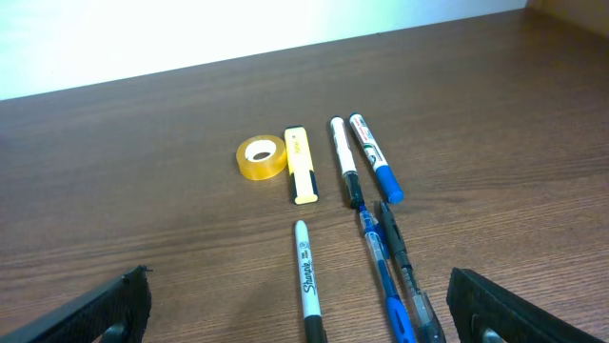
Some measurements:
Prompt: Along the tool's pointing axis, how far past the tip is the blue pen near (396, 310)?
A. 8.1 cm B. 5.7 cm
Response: A. 8.1 cm

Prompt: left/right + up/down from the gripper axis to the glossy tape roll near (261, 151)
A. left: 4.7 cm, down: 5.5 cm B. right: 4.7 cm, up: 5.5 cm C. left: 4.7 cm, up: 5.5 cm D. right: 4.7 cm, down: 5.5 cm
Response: A. left: 4.7 cm, down: 5.5 cm

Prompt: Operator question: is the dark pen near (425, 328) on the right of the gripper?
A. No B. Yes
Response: B. Yes

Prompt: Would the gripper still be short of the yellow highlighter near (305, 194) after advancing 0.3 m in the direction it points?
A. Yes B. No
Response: B. No

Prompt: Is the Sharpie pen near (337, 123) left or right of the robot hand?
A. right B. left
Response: A. right

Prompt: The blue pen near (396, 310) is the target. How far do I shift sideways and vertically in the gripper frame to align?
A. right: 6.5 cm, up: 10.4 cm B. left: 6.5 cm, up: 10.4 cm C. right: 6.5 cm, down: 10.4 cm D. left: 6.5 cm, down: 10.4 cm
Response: C. right: 6.5 cm, down: 10.4 cm

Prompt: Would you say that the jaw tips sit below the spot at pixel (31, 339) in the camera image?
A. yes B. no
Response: B. no

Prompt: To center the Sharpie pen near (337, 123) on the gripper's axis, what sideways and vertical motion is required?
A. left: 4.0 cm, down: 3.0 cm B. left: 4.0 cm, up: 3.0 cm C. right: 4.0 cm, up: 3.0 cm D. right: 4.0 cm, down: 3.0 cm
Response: D. right: 4.0 cm, down: 3.0 cm

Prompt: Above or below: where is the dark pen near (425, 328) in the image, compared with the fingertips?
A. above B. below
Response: B. below

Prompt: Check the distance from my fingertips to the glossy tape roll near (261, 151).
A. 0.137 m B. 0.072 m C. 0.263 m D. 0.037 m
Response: C. 0.263 m

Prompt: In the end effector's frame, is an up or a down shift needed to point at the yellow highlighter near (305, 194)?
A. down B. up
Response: A. down

